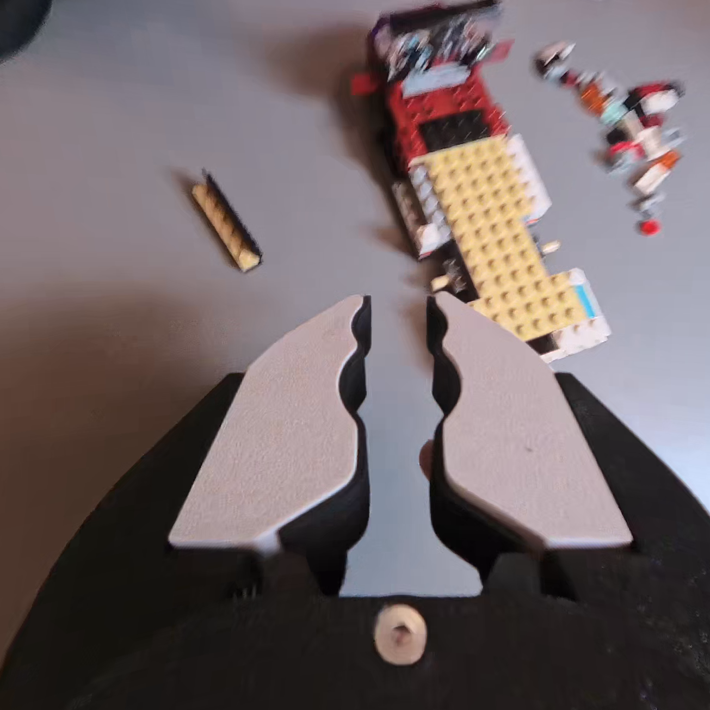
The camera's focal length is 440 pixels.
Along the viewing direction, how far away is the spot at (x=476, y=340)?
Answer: approximately 0.102 m
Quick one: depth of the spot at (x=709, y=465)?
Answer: approximately 0.186 m
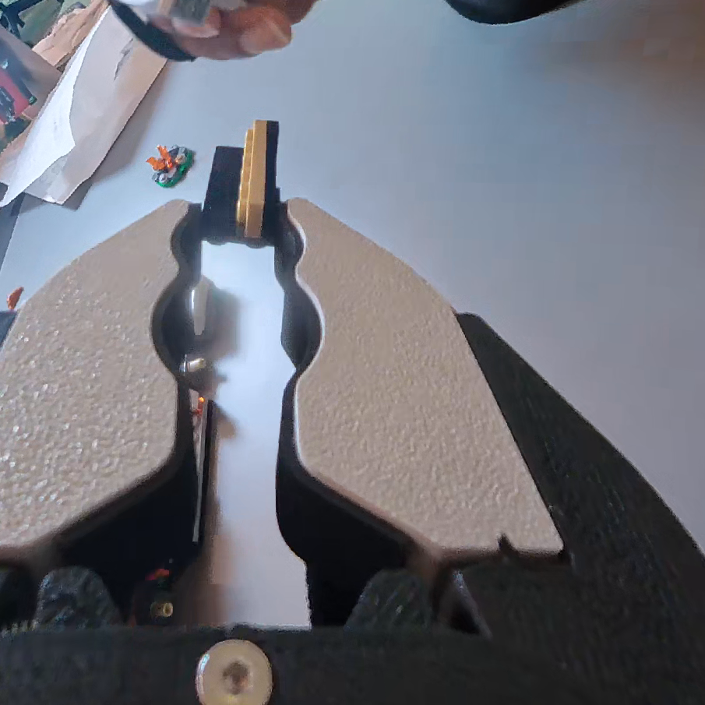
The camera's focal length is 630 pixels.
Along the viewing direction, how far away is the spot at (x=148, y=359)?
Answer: approximately 0.084 m
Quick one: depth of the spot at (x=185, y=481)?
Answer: approximately 0.076 m
